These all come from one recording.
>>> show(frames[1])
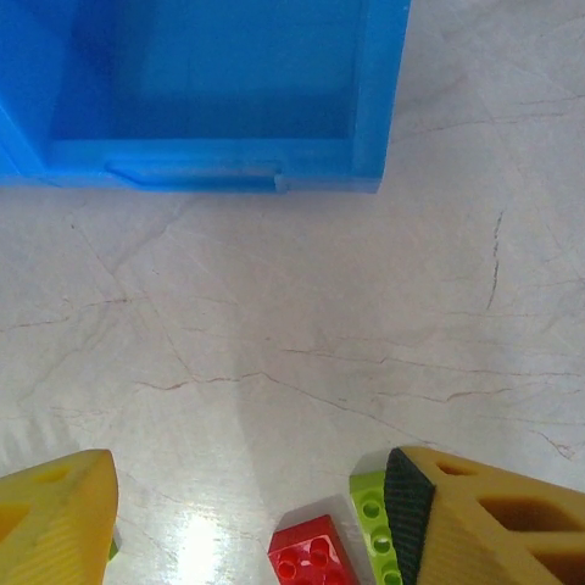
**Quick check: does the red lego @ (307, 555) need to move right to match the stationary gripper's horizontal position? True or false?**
False.

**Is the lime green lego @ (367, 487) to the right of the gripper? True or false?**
True.

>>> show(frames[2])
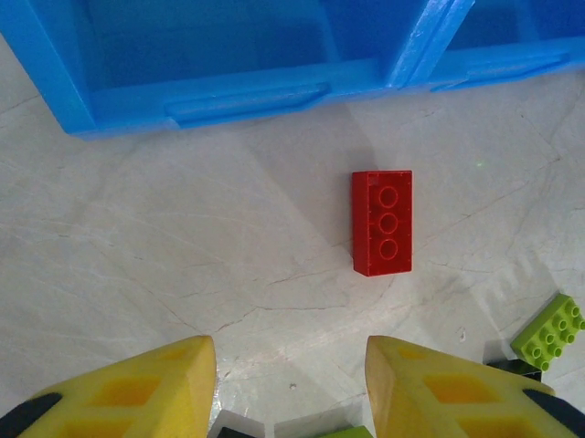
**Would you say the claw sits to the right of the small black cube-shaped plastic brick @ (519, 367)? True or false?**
False.

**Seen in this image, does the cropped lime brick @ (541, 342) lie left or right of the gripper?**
Right.

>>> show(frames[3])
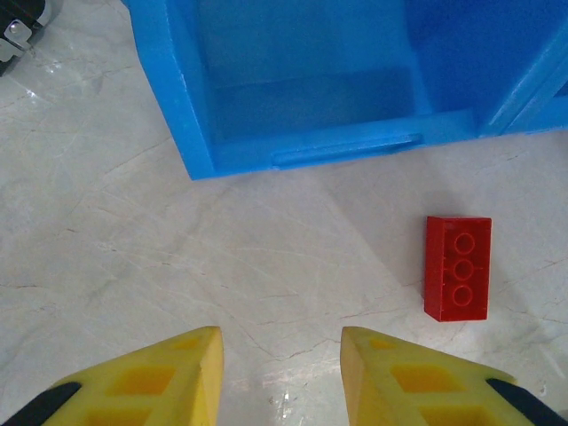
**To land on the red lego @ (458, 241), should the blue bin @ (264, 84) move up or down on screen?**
Down.

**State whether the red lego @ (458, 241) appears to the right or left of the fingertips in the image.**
Right.

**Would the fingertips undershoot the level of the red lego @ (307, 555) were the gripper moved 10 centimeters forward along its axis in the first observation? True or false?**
False.

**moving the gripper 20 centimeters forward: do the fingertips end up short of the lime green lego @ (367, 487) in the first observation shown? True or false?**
False.

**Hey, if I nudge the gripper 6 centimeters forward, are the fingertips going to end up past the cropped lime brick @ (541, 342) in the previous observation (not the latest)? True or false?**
False.

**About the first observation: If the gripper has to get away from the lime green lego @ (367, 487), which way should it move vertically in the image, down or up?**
Up.

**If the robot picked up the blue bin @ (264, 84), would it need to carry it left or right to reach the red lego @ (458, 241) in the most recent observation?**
Right.

